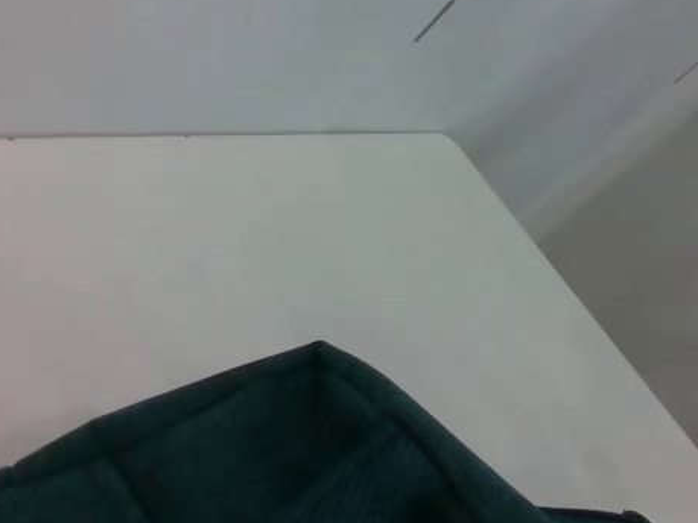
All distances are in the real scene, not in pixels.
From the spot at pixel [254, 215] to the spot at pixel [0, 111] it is 17.9 centimetres.
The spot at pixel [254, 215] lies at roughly 60.0 centimetres from the camera.
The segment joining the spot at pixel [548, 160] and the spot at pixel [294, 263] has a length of 69.1 centimetres.
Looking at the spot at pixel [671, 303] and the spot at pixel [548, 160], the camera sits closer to the spot at pixel [548, 160].
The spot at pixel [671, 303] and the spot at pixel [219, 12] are 115.0 centimetres apart.
